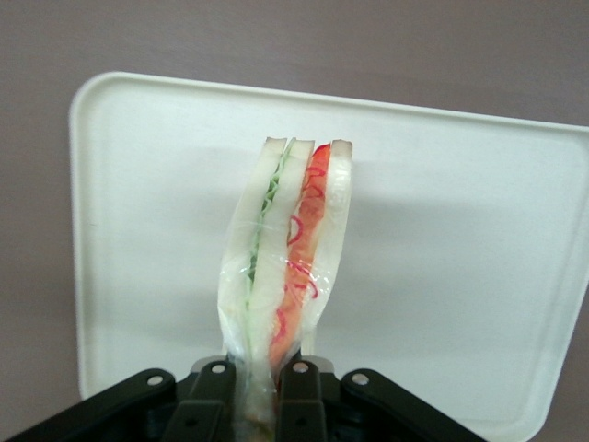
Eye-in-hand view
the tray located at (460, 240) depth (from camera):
26.6cm
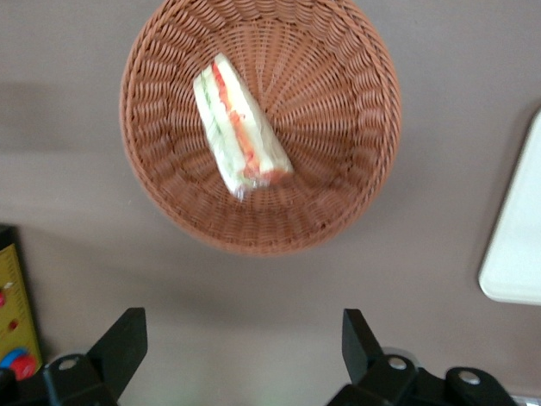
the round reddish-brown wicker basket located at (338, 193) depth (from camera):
39.1cm
